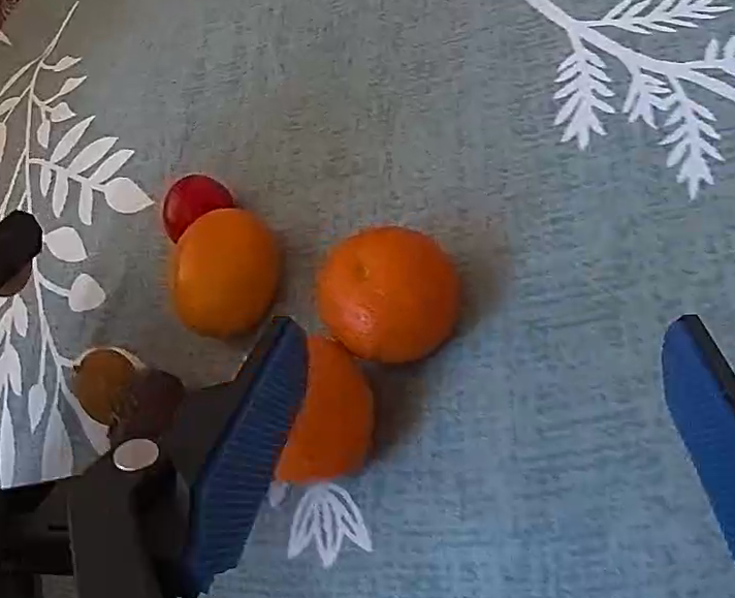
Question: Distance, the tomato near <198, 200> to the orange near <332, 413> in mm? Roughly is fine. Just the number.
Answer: 106

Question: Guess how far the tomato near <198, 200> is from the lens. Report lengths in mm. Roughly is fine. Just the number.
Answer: 228

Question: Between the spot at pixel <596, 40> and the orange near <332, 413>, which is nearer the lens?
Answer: orange near <332, 413>

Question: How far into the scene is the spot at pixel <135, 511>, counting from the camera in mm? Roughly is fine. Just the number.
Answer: 76

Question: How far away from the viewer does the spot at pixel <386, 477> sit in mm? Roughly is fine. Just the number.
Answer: 173

